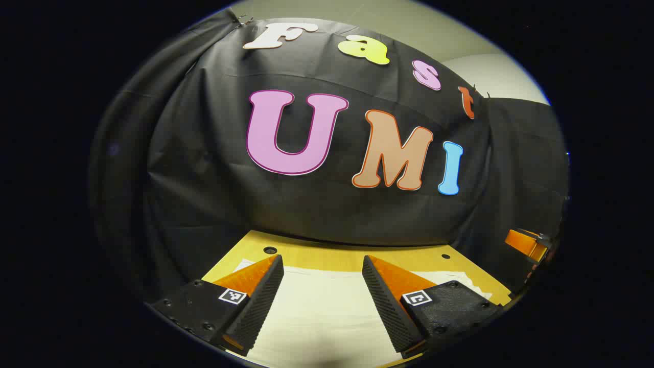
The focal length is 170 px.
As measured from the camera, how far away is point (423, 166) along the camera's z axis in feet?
1.756

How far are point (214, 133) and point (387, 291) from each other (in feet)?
1.998

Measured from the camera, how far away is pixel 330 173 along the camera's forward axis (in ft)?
1.630

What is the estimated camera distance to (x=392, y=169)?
0.517 meters

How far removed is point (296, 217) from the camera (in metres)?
0.518

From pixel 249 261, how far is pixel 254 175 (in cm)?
29.9

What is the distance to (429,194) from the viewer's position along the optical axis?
56.3cm

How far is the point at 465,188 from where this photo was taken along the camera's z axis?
21.27 inches

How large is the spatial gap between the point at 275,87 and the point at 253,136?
0.659 ft

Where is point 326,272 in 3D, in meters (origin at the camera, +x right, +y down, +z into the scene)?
(0.000, 0.279, 0.406)

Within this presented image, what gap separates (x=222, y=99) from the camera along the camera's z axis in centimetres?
40.0

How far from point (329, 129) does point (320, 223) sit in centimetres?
34.5

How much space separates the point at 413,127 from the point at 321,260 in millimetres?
609

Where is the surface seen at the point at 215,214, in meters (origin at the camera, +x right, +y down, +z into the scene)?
(-0.401, 0.118, 0.486)

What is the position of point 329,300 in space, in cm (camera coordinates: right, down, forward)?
(0.7, 30.3, 29.6)

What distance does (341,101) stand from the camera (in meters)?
0.460

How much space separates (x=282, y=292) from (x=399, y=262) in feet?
1.408

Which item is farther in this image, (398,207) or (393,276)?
(398,207)

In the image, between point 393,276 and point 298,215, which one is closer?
point 393,276

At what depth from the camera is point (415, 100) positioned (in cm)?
49.1
